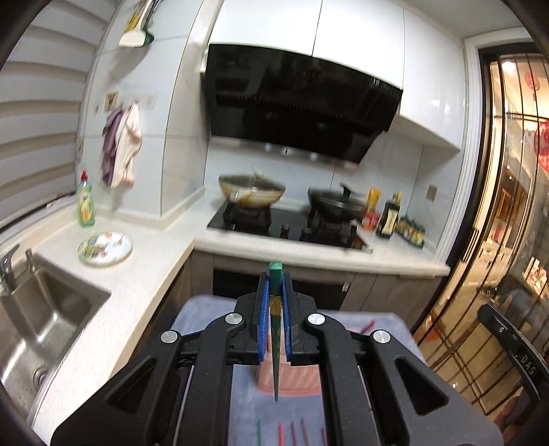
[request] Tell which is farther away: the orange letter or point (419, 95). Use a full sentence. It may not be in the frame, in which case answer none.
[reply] none
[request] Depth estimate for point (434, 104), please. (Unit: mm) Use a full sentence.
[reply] Looking through the camera, point (434, 104) is about 732 millimeters away.
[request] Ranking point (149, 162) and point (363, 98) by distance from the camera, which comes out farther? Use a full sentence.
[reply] Of point (149, 162) and point (363, 98), the camera is farther from point (363, 98).
